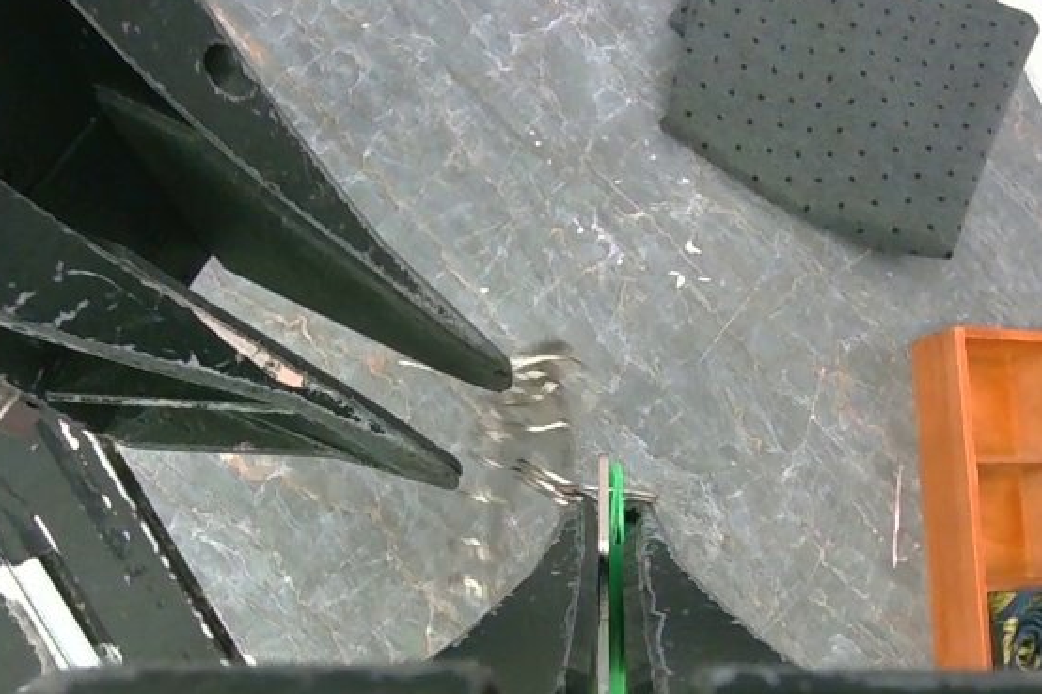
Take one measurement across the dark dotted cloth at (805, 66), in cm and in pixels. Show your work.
Actual span ≈ 23.9 cm
Edge pixels: (674, 17), (994, 138)
Span in pixels = √((994 - 674)² + (138 - 17)²) = 342 px
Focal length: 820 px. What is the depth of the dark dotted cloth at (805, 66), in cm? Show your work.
Distance from the camera = focal length · actual span / span in pixels = 820 · 23.9 / 342 = 57.3 cm
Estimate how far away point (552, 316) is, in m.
0.498
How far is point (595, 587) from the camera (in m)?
0.101
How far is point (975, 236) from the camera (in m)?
0.615
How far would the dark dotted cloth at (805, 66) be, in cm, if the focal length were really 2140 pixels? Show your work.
Distance from the camera = focal length · actual span / span in pixels = 2140 · 23.9 / 342 = 149.5 cm
